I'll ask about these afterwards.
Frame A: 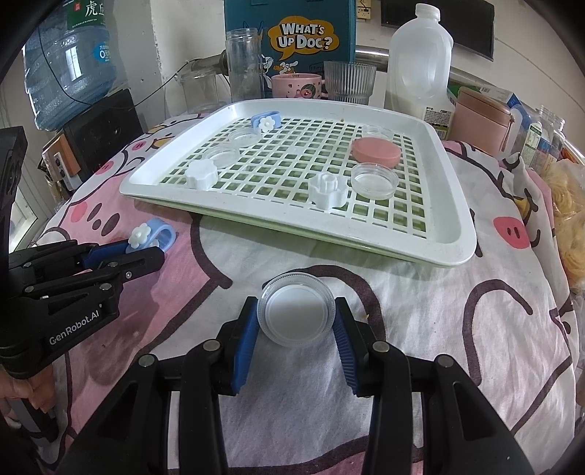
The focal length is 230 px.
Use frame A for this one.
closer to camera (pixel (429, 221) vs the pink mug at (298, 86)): pixel (429, 221)
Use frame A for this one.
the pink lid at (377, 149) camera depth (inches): 8
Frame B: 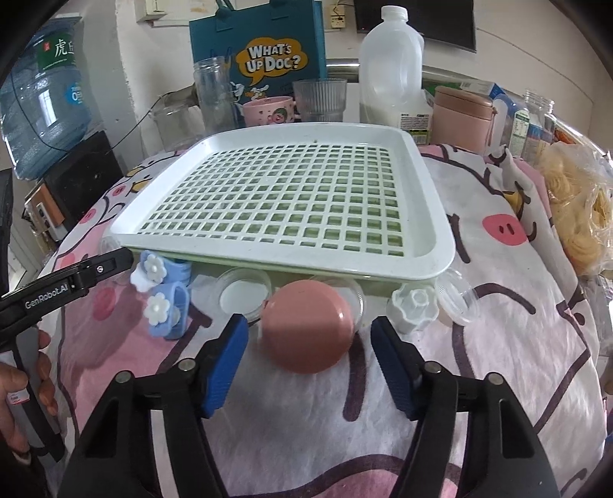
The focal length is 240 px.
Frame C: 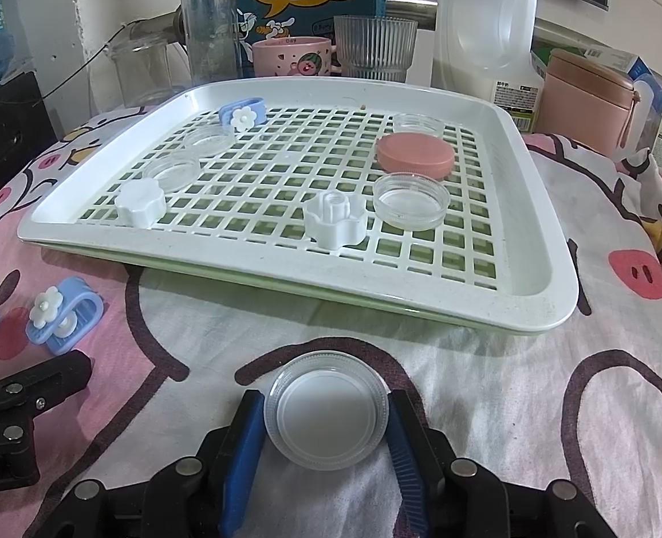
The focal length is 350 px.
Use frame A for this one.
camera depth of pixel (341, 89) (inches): 12
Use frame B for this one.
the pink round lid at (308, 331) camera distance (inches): 4
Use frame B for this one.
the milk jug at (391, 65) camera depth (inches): 9
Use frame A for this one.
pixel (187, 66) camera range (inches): 16
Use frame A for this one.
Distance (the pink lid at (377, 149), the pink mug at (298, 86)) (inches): 8
